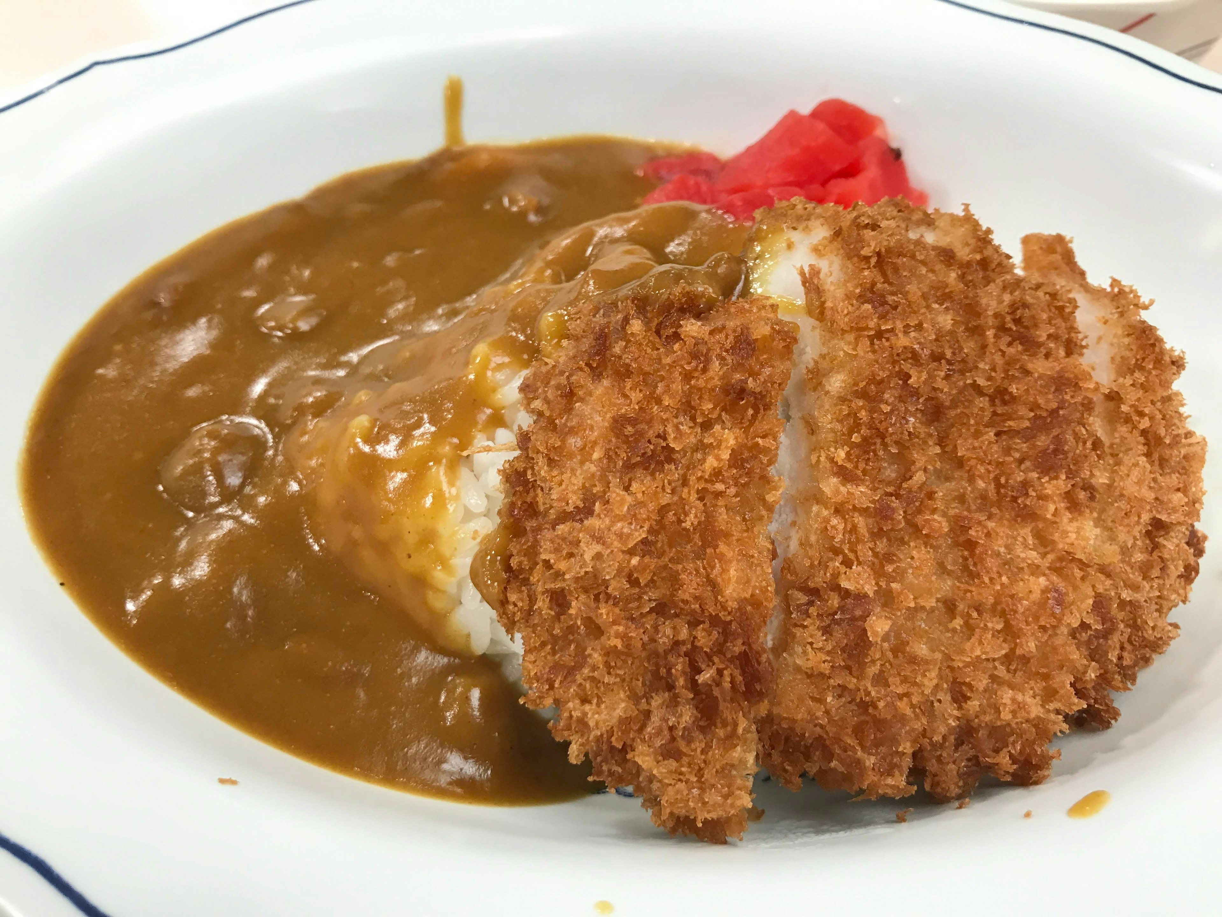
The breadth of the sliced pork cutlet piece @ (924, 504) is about 5 centimeters.
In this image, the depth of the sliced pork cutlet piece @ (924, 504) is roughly 17 centimeters.
